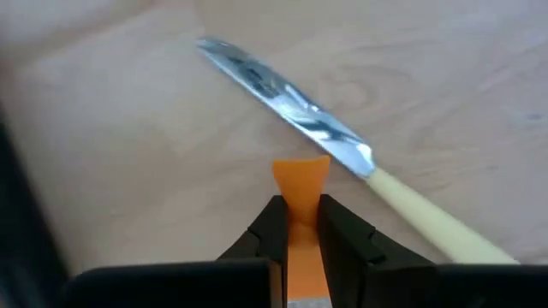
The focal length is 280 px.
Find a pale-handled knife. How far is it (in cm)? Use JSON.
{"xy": [459, 242], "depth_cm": 13.3}
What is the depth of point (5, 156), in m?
0.150
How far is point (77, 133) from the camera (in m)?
0.152
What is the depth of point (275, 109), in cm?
14.1
